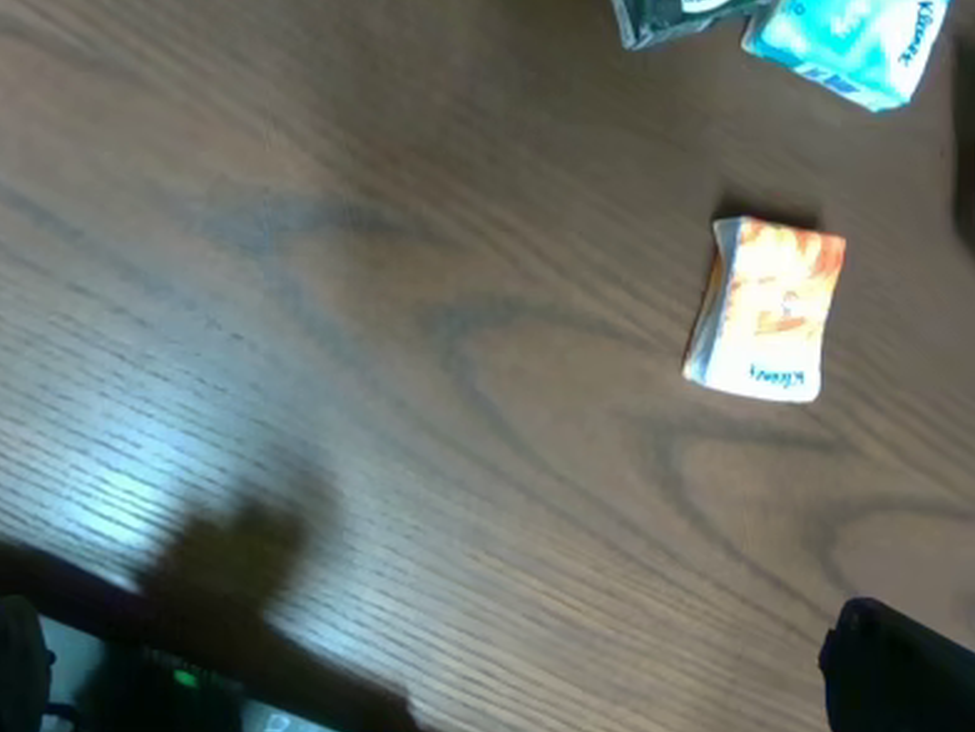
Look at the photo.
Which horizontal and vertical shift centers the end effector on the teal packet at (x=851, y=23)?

Right by 17.8 cm, then up by 5.2 cm.

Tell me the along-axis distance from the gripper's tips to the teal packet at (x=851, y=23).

29.6 cm.

